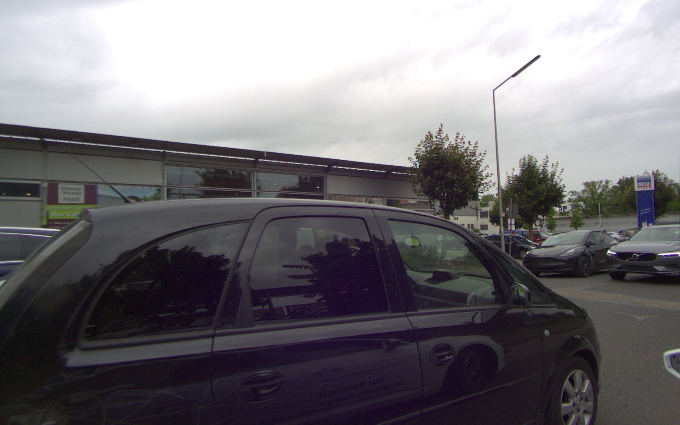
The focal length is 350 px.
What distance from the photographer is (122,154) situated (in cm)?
1359

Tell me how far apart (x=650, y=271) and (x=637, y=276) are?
1.71 metres

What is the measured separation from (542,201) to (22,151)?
26471 mm

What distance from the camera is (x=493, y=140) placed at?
1704cm

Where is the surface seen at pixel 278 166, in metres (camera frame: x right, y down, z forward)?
(-3.06, -2.26, 16.79)

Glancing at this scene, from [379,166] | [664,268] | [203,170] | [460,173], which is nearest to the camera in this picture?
[664,268]

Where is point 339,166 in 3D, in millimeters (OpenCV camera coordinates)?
(-163, -2450, 18226)

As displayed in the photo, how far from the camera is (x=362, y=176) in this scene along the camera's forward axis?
19.2 meters

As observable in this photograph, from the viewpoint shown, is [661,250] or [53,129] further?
[53,129]

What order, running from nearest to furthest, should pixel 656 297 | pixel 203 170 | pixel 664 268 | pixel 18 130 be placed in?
pixel 656 297 < pixel 664 268 < pixel 18 130 < pixel 203 170

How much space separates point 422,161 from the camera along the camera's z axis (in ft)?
56.3

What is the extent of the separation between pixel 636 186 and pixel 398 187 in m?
23.5

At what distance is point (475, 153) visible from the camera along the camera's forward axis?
1794cm

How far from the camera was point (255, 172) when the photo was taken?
19407mm

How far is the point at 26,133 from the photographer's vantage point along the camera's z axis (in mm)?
11964

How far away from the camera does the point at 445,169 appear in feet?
55.4

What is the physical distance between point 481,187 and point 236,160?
1220 cm

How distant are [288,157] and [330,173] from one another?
8.48ft

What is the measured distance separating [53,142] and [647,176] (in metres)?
39.6

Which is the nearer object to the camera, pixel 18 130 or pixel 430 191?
pixel 18 130

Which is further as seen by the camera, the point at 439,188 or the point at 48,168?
the point at 439,188

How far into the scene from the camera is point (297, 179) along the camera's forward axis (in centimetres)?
2144

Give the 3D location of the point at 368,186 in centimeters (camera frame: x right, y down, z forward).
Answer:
(145, -153, 1942)
